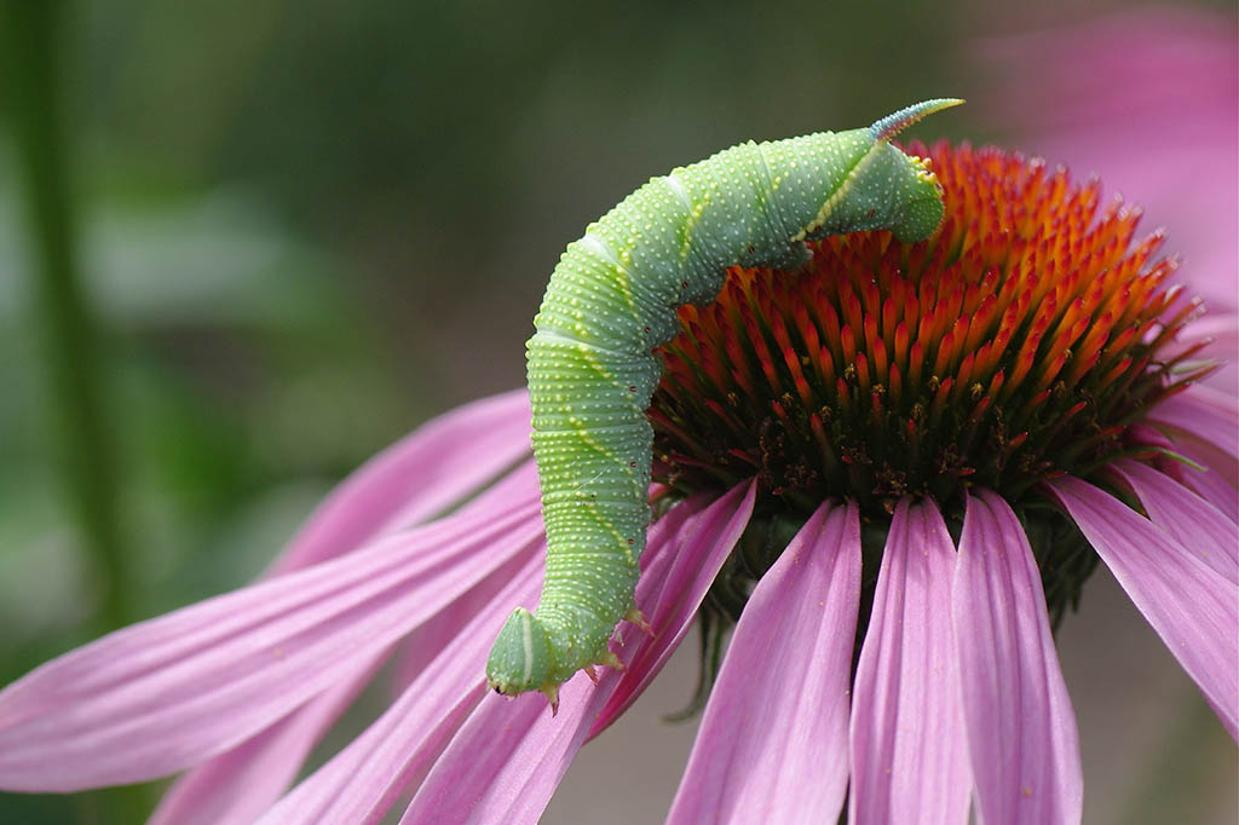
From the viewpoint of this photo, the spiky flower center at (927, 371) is 0.14 meters away.
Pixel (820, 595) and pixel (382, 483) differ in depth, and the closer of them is pixel (820, 595).
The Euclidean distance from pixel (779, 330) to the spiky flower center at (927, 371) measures 0.01 meters.
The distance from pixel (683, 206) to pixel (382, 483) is 0.05 meters.
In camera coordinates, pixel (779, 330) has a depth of 0.14 meters.
